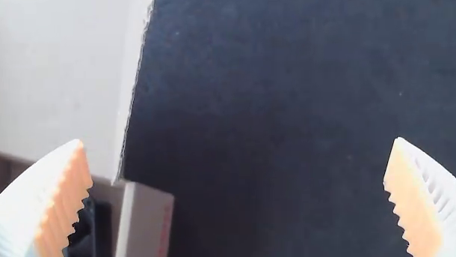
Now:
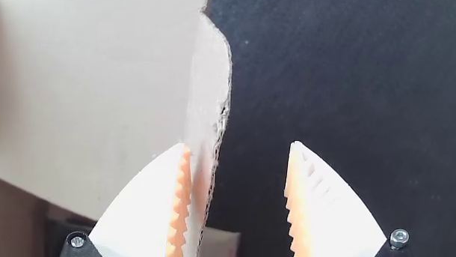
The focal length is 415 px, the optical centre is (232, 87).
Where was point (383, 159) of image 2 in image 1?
[296, 124]
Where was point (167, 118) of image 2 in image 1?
[112, 70]
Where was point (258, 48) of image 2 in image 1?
[186, 37]
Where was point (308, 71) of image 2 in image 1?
[228, 54]
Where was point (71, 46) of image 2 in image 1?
[38, 22]
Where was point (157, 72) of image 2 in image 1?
[105, 36]
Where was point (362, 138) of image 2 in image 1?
[276, 107]
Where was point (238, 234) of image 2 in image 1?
[172, 193]
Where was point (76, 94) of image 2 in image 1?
[41, 59]
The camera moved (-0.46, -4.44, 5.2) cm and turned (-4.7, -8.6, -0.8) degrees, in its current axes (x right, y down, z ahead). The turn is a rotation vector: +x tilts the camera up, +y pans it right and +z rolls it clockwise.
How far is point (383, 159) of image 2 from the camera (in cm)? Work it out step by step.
Same point in image 1: (296, 124)
Lens distortion: too large to triangulate
Estimated depth ~ 25.9 cm
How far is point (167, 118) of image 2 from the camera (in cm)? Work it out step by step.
Same point in image 1: (112, 70)
Lens distortion: too large to triangulate
Estimated depth ~ 19.0 cm
